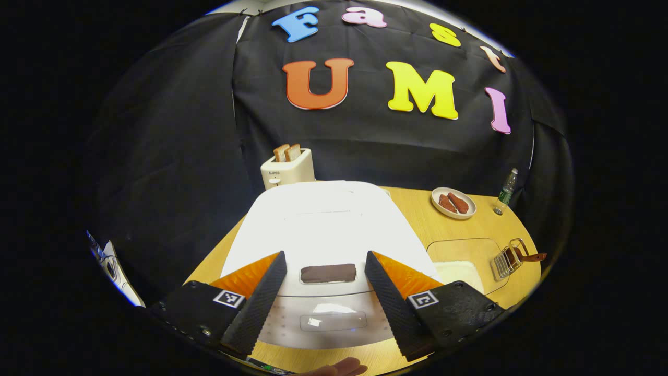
**Question:** Judging by depth only, is the point at <251, 171> nearer to the viewer than the point at <465, 221>? Write 1 for yes and 0 for no.
**Answer:** 0

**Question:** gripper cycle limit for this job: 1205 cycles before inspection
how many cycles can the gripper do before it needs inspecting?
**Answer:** the gripper can do 1205 cycles before inspection.

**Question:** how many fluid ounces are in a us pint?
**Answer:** there are 16 us fluid ounces in a us pint.

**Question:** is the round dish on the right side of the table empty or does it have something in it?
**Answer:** it has some reddish-brown, sausage-like pieces in it.

**Question:** Measured from the camera, is the point at <337, 75> farther than the point at <259, 167>? Write 1 for yes and 0 for no.
**Answer:** 0

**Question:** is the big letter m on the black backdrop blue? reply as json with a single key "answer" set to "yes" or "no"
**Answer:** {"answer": "no"}

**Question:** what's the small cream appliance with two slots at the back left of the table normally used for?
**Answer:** toasting bread

**Question:** What's the distance to the desk near <418, 213> from the camera position? No need to be exact.
**Answer:** I'd say 19 inches.

